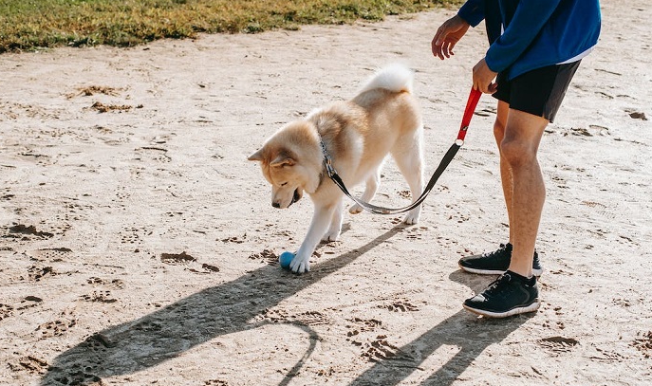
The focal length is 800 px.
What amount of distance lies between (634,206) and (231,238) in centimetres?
268

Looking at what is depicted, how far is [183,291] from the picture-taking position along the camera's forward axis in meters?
4.07

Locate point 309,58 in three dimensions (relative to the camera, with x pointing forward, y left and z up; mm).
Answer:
(8599, 174, 1458)

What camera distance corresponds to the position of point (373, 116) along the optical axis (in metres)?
4.66

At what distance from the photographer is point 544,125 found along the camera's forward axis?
3.61m

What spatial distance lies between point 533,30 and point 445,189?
2.28 meters

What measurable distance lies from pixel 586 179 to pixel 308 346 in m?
3.00

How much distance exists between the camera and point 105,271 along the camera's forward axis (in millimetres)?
4233

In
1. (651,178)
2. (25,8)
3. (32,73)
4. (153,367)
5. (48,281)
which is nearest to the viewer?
(153,367)

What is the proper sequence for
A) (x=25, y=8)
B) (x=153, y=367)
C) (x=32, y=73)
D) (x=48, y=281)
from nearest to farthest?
(x=153, y=367) → (x=48, y=281) → (x=32, y=73) → (x=25, y=8)

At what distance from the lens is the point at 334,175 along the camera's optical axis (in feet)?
13.9

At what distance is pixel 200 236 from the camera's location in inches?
185

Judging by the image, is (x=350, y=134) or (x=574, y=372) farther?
(x=350, y=134)

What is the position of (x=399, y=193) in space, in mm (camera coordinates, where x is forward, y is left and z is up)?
(5497, -506, 0)

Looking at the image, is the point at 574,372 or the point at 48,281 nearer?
the point at 574,372

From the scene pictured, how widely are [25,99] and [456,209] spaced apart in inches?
158

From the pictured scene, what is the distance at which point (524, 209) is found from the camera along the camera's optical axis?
12.1 ft

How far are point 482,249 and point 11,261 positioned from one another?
2.62 meters

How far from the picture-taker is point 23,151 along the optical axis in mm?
5847

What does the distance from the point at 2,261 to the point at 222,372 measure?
1.63 meters

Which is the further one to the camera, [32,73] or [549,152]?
[32,73]

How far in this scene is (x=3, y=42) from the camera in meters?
8.43

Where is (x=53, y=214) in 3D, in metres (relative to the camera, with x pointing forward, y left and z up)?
(4.89, 1.66, -0.13)
